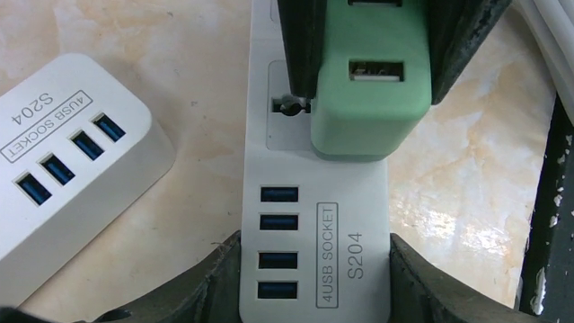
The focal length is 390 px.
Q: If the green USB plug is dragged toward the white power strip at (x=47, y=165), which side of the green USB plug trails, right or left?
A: right
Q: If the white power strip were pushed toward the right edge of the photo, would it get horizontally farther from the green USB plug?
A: no
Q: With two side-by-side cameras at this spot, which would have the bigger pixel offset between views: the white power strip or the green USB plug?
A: the green USB plug
